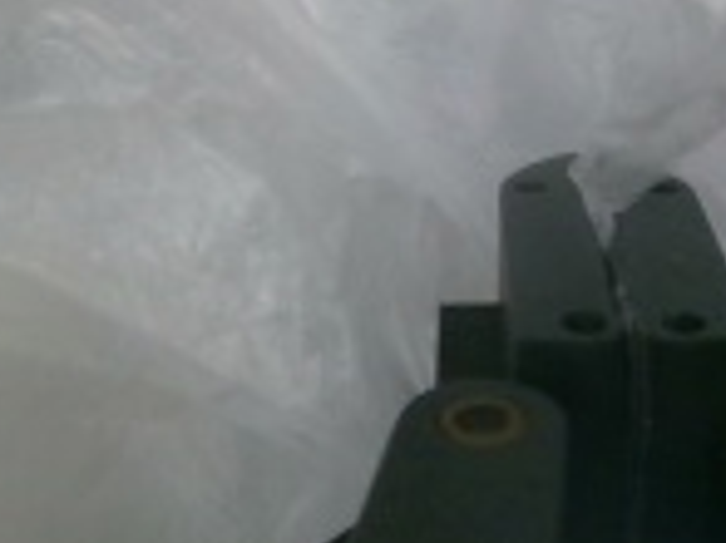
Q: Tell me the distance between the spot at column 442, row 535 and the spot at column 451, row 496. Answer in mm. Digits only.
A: 4
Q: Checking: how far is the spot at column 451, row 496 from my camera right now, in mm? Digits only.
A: 66
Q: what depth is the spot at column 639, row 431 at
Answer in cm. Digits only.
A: 7.9
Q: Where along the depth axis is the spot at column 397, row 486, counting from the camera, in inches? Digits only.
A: 2.6
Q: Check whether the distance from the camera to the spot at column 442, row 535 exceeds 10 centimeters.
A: no
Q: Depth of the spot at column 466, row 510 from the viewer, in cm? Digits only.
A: 6.4
